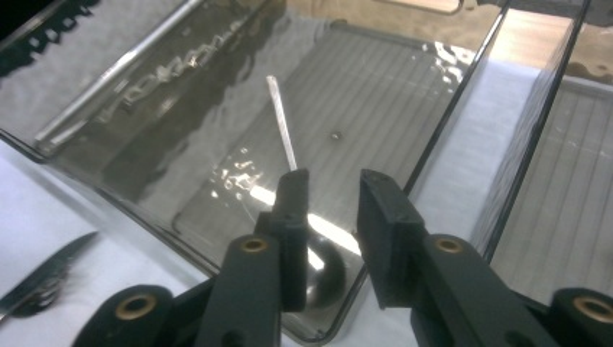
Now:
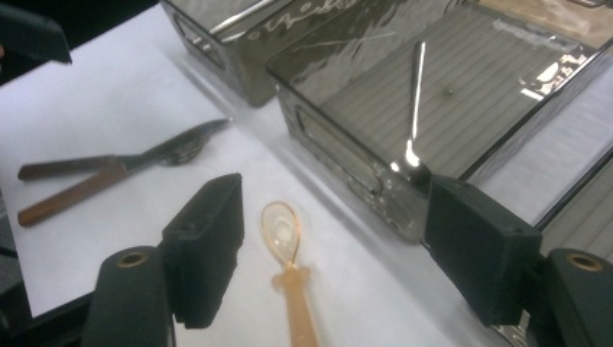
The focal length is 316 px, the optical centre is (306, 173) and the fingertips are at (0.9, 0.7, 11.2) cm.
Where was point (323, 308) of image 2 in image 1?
out of view
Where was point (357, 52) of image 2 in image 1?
[225, 116]
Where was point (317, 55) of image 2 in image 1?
[170, 142]
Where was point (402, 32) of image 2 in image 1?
[274, 75]
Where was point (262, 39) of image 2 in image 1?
[100, 136]
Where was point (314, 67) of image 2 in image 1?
[172, 153]
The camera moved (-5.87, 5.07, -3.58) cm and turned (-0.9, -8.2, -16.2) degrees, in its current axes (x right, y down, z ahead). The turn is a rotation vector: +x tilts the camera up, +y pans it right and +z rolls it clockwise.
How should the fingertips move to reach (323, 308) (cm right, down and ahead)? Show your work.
In image 1: out of view, so can't triangulate
Estimated depth ≈ 20.7 cm
Right of the camera = (x - centre x) * depth / focal length = (323 - 306) * 20.7 / 316 = 1.1 cm
Down from the camera = (y - centre y) * depth / focal length = (308 - 173) * 20.7 / 316 = 8.8 cm
From the fingertips = (right, down, depth) - fingertips = (1.1, 8.8, 20.7) - (0.9, 0.7, 11.2) = (0.2, 8.1, 9.5) cm
Would the fingertips close on that exact spot? no
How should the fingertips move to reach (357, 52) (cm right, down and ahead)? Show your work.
In image 1: (225, 116)
Lens distortion: small
Corrected for the turn = (225, 116) rotated by (0.9, 8.2, 16.2) degrees = (290, 99)
Shift in x = 290 - 357 = -67 px
Pixels from centre = 290 - 306 = -16 px
Depth = (focal length * move right - pixels from centre * move ahead) / shift = (316 * (-5.87) - (-16) * (-3.58)) / (-67) = (-1854.92 - 57.28) / (-67) = -1912.2 / (-67) = 28.5 cm
Right of the camera = (x - centre x) * depth / focal length = (357 - 306) * 28.5 / 316 = 4.6 cm
Down from the camera = (y - centre y) * depth / focal length = (52 - 173) * 28.5 / 316 = -10.9 cm
From the fingertips = (right, down, depth) - fingertips = (4.6, -10.9, 28.5) - (0.9, 0.7, 11.2) = (3.7, -11.6, 17.3) cm
Would the fingertips close on that exact spot? no
